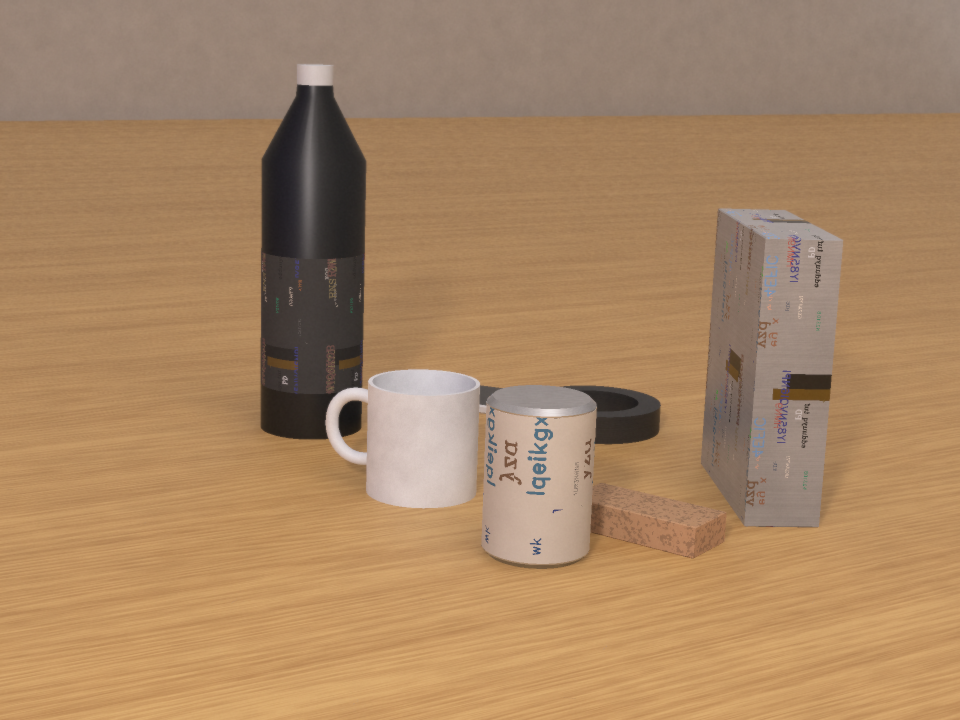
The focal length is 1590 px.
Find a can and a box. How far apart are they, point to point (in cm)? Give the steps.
Can: pixel (538, 476), depth: about 104.2 cm
Box: pixel (770, 365), depth: about 113.5 cm
Difference in the image plane: about 18.4 cm
Depth difference = 113.5 - 104.2 = 9.3 cm
Total distance = sqrt(difference in the image plane^2 + depth difference^2) = sqrt(18.4^2 + 9.3^2) = 20.6 cm
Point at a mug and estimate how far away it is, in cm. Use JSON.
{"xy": [415, 437], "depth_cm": 116.6}
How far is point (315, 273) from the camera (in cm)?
131.8
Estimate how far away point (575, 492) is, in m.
1.053
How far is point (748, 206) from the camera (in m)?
3.073
